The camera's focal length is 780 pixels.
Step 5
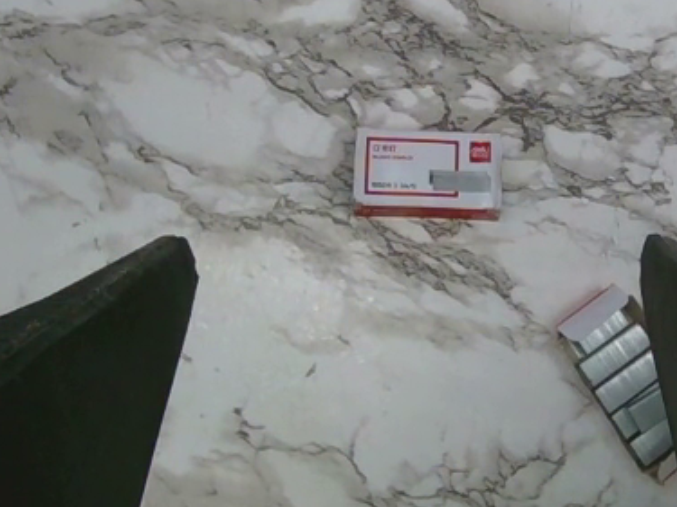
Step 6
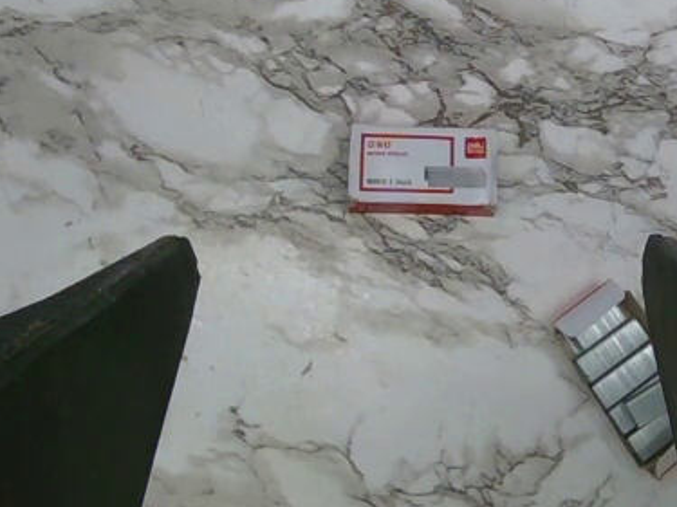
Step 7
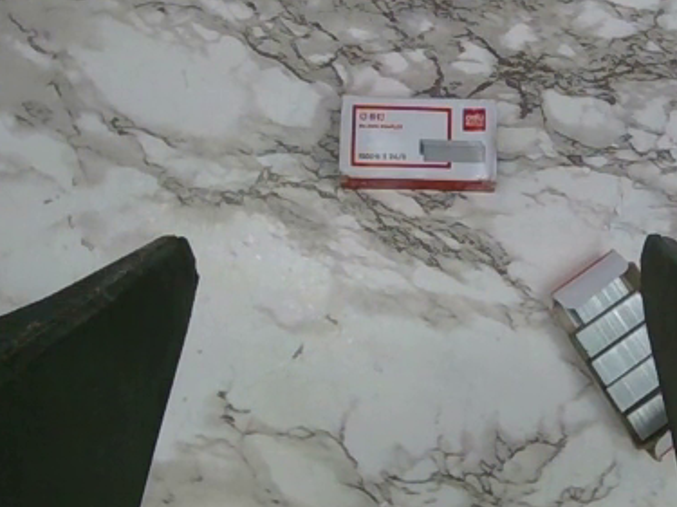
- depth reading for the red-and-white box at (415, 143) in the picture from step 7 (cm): 33.7
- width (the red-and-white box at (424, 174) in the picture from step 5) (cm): 3.9
